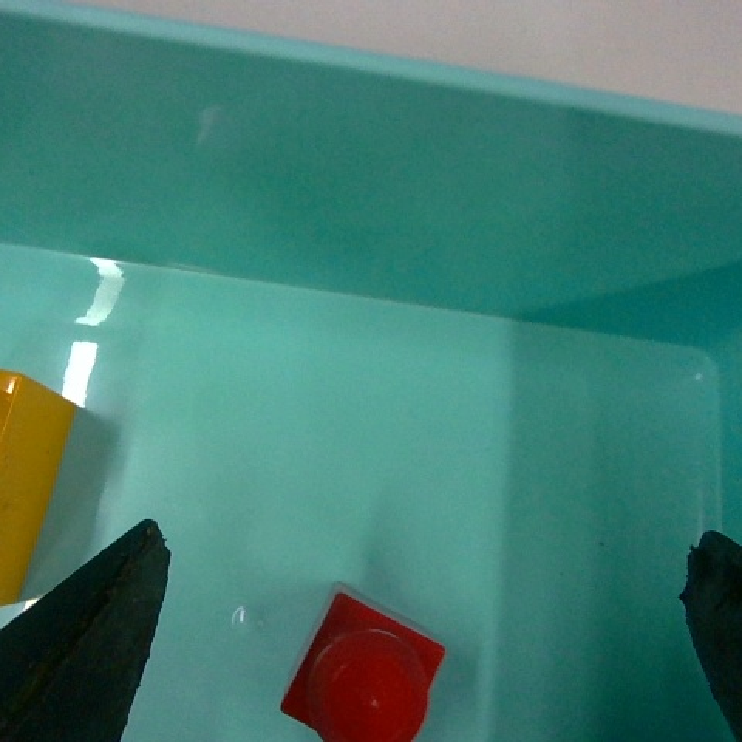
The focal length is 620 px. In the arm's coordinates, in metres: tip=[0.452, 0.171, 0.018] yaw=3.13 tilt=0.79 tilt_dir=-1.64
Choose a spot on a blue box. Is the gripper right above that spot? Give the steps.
Blue box: pixel (328, 170)
Where the gripper would land: (381, 538)
Offset right in the image ≈ -0.018 m
Offset up in the image ≈ 0.081 m
Image right, in the arm's axes = (cos(yaw), sin(yaw)) = (cos(3.13), sin(3.13)) = (-1.000, 0.012)
Image up, in the arm's axes = (-sin(yaw), cos(yaw)) = (-0.012, -1.000)
Move = offset right · image right + offset up · image up = -0.018 · (-1.000, 0.012) + 0.081 · (-0.012, -1.000) = (0.017, -0.081) m
Goal = tip + move = (0.452, 0.171) + (0.017, -0.081) = (0.469, 0.090) m
Distance to move = √(0.017² + (-0.081)²) = 0.083 m
Lined up (within 0.02 m)? 0.083 ≥ 0.02, so no
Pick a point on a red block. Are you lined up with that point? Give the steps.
Red block: pixel (362, 684)
Where the gripper would land: (381, 538)
Offset right in the image ≈ -0.008 m
Offset up in the image ≈ -0.031 m
Image right, in the arm's axes = (cos(yaw), sin(yaw)) = (cos(3.13), sin(3.13)) = (-1.000, 0.012)
Image up, in the arm's axes = (-sin(yaw), cos(yaw)) = (-0.012, -1.000)
Move = offset right · image right + offset up · image up = -0.008 · (-1.000, 0.012) + (-0.031) · (-0.012, -1.000) = (0.008, 0.031) m
Goal = tip + move = (0.452, 0.171) + (0.008, 0.031) = (0.460, 0.202) m
Distance to move = √(0.008² + 0.031²) = 0.032 m
Lined up (within 0.02 m)? 0.032 ≥ 0.02, so no
